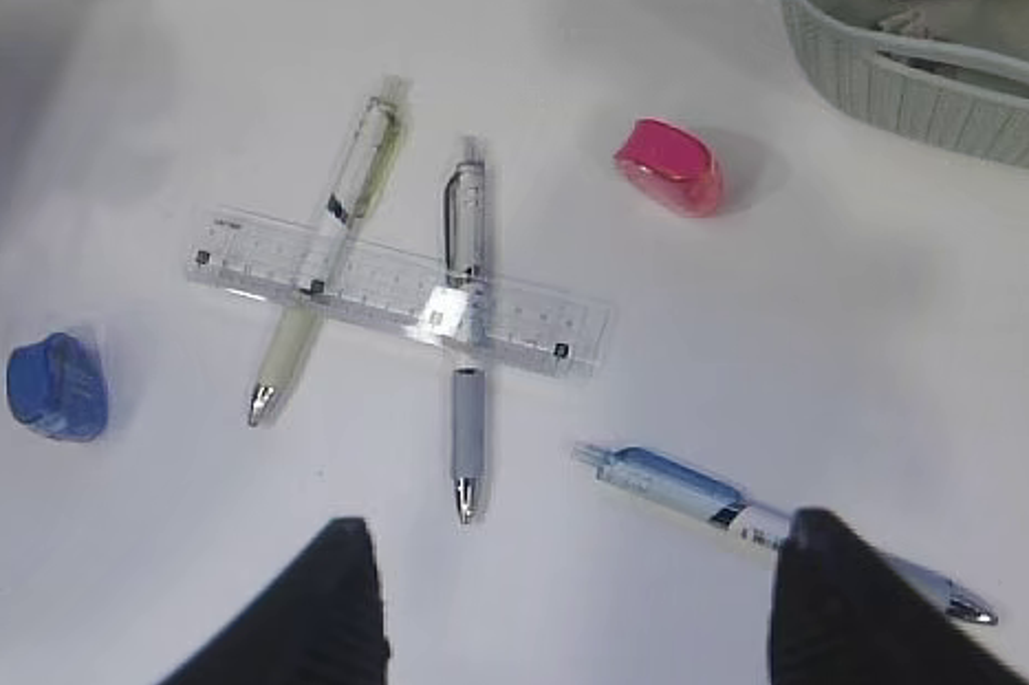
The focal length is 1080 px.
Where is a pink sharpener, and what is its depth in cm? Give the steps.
Position in the image: (666, 161)
Endpoints: (628, 136), (721, 199)
Size in the image = √((721 - 628)² + (199 - 136)²) = 112 px
Actual size ≈ 4.1 cm
Depth = focal length · actual size / size in the image = 1080 · 4.1 / 112 = 39.5 cm
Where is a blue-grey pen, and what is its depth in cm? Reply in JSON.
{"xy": [646, 474], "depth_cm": 37.8}
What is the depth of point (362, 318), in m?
0.42
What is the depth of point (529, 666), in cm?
37.8
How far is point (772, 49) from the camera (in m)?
0.42
